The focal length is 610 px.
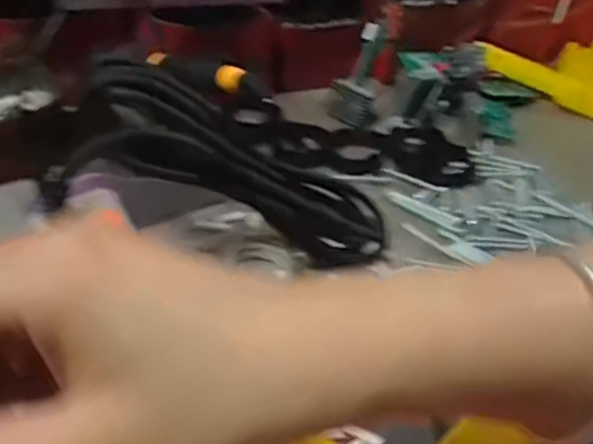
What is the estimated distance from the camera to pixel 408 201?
1.642 ft

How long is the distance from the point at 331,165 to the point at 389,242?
0.343 feet

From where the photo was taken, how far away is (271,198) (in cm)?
39.5

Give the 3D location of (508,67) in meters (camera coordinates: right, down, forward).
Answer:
(0.220, -0.161, 0.639)

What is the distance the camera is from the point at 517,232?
48.6 cm

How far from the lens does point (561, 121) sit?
2.068 feet

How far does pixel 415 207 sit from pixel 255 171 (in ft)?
0.55

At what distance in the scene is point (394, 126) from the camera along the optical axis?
552 mm

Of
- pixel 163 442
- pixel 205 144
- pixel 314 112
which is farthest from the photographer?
pixel 314 112

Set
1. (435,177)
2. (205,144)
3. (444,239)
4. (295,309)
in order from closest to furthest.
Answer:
(295,309)
(205,144)
(444,239)
(435,177)

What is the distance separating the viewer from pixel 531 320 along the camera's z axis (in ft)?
0.61

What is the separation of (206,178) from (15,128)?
20.0 cm

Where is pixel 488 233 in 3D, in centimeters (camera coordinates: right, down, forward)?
(15.1, 0.9, 48.2)

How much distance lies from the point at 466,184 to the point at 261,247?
19.8 cm

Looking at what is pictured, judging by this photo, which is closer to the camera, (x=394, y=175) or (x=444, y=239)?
(x=444, y=239)

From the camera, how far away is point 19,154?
489 mm

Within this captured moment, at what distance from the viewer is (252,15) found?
557 millimetres

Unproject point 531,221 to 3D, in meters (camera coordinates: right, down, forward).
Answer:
(0.189, 0.000, 0.494)

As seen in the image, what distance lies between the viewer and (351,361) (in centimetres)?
15.8

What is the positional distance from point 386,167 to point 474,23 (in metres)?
0.21

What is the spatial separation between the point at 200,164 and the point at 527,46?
50.3 cm

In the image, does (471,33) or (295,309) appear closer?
(295,309)

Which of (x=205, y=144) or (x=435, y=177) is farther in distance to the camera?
(x=435, y=177)
